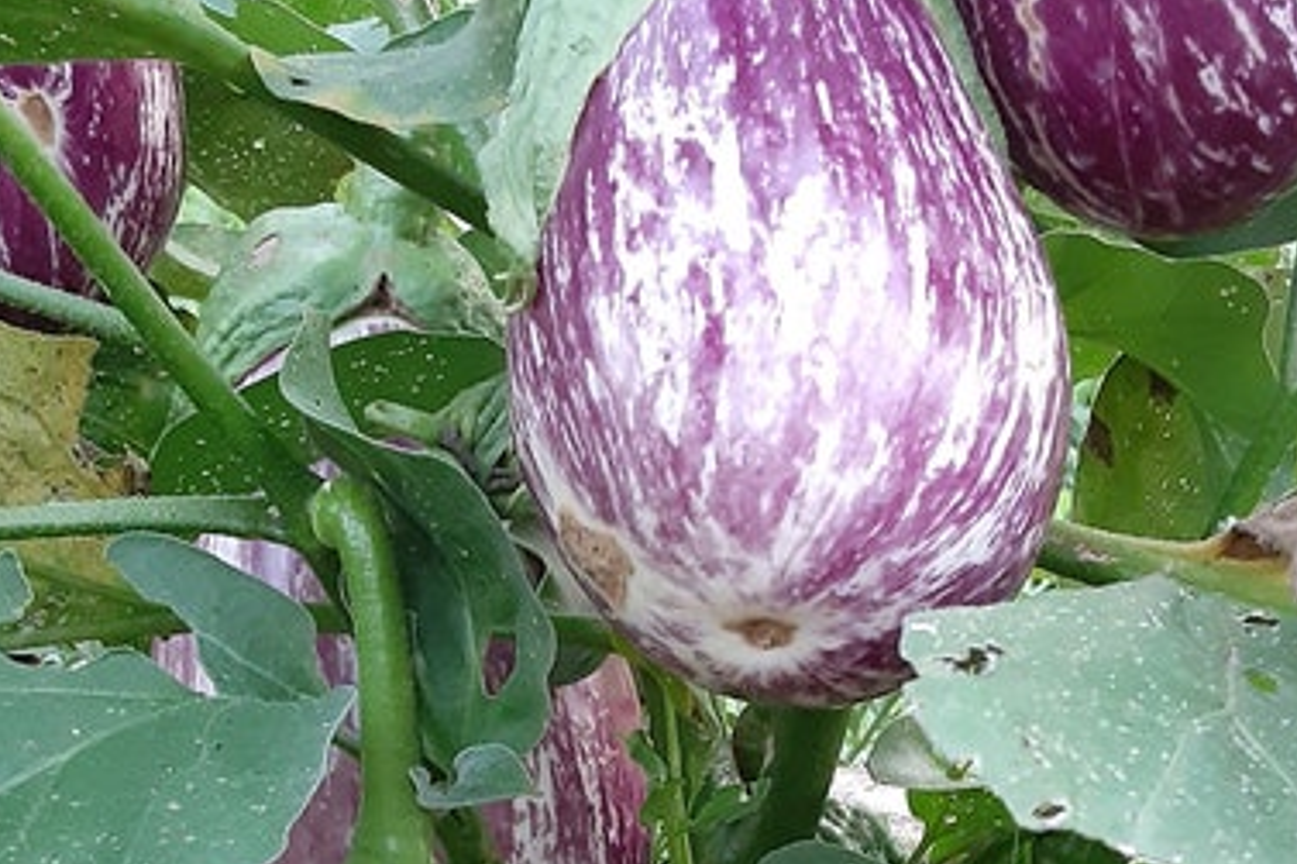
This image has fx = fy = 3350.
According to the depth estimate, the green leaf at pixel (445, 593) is 589 mm from the camera.
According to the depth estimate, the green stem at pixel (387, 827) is 584 mm from the camera.
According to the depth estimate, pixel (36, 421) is 710 mm from the camera.
